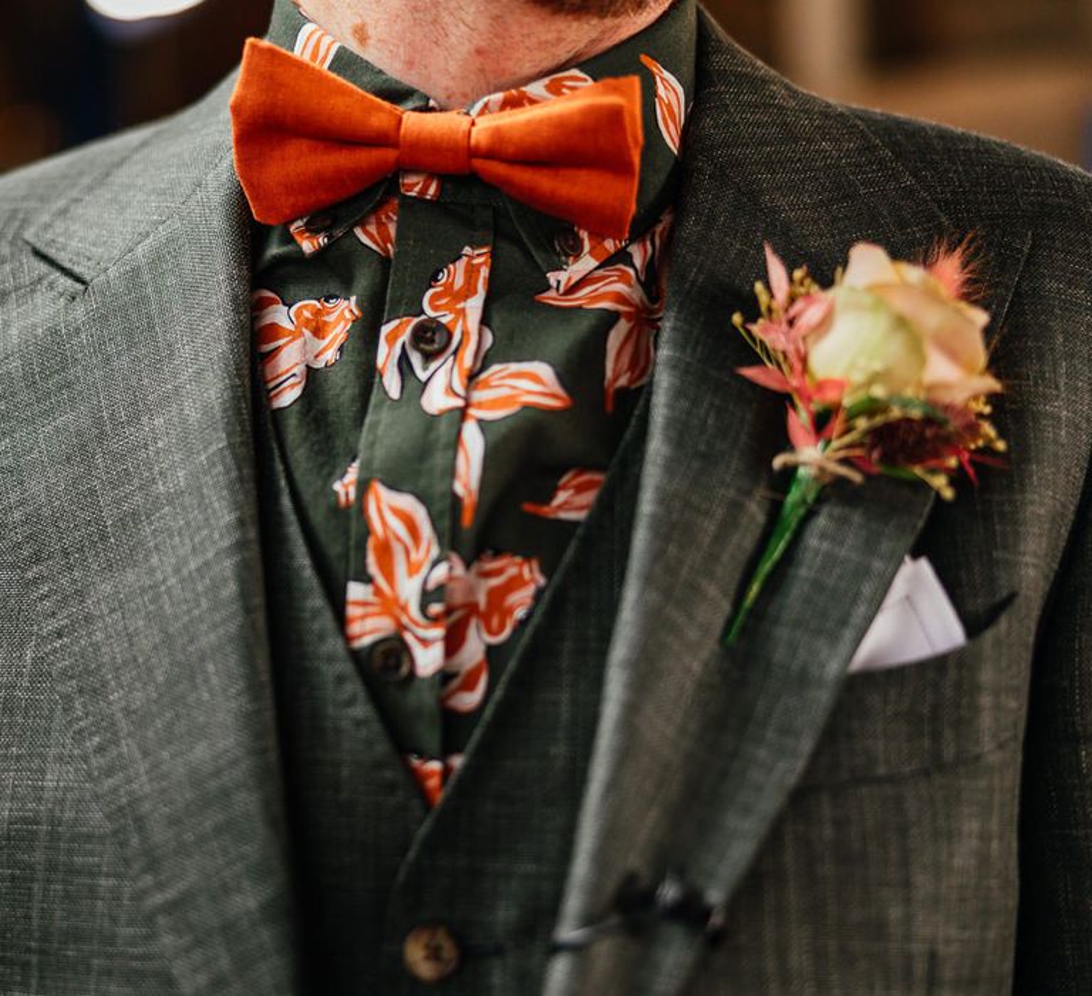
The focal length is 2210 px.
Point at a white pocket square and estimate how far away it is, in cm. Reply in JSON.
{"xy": [910, 622], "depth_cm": 60.2}
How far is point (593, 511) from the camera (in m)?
0.599
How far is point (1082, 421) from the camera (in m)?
0.630
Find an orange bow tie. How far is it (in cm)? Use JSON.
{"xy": [383, 138], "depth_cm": 63.6}
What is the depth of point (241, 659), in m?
0.584
